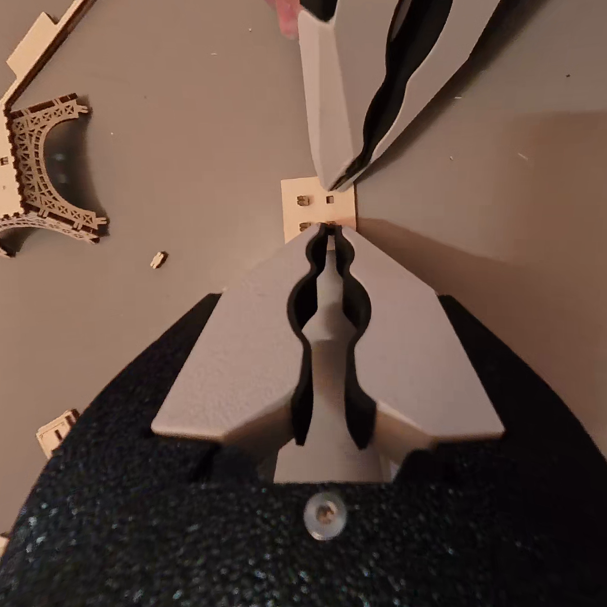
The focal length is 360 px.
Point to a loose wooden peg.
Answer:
(159, 260)

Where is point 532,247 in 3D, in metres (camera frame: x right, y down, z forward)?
(0.089, -0.022, 0.133)

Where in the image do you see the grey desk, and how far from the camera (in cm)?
[551,255], 13.2 cm

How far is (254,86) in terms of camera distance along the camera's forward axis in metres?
0.154

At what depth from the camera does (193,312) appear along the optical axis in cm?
9.4

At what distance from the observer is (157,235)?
179 mm

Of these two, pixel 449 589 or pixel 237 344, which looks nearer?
pixel 449 589

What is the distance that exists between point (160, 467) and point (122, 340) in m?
0.147

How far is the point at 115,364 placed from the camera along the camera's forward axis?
0.648 feet

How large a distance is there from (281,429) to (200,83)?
0.519 feet

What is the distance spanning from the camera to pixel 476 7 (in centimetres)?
9.6

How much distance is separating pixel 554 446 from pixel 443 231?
97 mm

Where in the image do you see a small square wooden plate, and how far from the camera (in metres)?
(317, 209), 0.153 metres

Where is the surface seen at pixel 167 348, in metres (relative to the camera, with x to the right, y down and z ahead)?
(-0.030, 0.009, 0.085)

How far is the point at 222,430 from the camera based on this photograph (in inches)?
2.68

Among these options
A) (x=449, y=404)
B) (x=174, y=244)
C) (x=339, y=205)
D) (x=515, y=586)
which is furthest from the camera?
(x=174, y=244)

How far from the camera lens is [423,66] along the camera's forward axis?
105 millimetres

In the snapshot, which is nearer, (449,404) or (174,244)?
(449,404)

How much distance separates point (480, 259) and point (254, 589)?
0.130m

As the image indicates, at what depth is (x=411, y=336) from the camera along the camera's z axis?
8.4 cm
